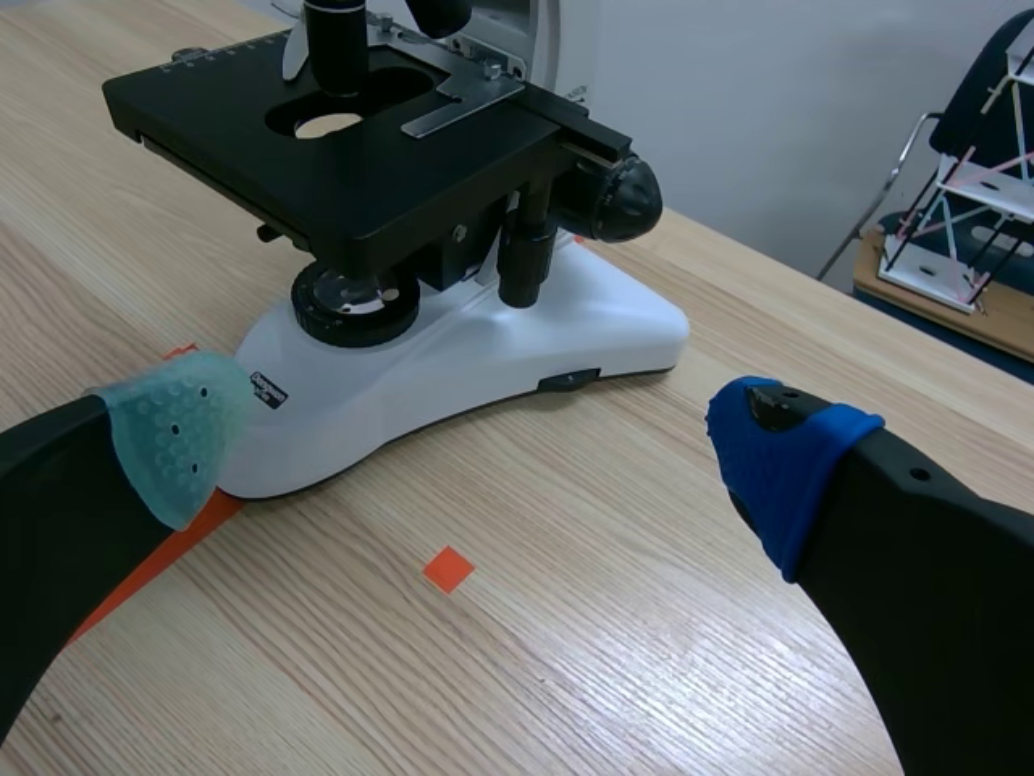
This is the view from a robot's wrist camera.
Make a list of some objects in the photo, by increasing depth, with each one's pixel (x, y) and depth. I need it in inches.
- black and white microscope: [440, 180], 8.7 in
- small orange square: [449, 568], 12.7 in
- orange tape strip: [222, 506], 12.9 in
- dark blue chair: [962, 120], 38.5 in

